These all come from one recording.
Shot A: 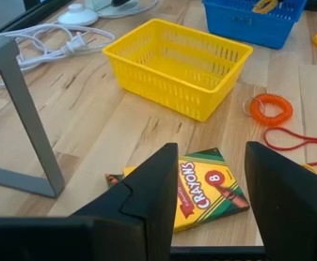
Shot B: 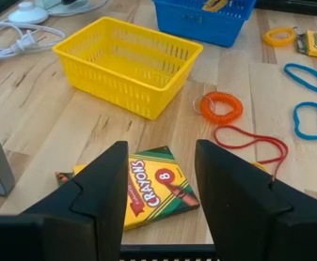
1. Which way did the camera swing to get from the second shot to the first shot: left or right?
Left.
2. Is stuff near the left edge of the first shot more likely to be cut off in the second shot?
Yes.
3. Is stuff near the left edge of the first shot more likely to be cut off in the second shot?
Yes.
